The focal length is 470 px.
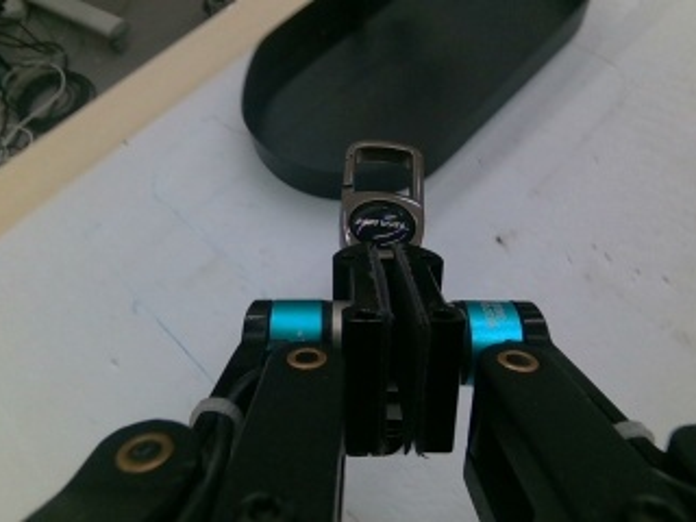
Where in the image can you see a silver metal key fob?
[381, 205]

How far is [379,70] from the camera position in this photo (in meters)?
0.350

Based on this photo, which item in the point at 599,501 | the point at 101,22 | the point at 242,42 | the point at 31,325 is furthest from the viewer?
the point at 101,22

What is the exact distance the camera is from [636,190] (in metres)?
0.287

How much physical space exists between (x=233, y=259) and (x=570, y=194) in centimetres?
20.9

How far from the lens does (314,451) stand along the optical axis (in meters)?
0.054

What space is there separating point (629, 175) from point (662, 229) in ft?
0.131

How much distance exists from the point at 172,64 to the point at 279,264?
234 mm

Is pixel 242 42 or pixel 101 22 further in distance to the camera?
pixel 101 22

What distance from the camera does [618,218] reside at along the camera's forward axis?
0.915ft

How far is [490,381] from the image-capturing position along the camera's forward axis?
6.9cm

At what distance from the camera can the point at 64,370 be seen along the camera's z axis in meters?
0.267

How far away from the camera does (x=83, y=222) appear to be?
313 mm

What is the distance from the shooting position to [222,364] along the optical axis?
260mm

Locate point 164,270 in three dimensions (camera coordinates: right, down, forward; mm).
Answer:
(-114, 6, 291)

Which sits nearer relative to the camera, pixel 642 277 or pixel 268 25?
pixel 642 277

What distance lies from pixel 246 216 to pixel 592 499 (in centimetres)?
27.5

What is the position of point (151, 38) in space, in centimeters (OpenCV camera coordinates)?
(-58.0, -65.6, 136.9)
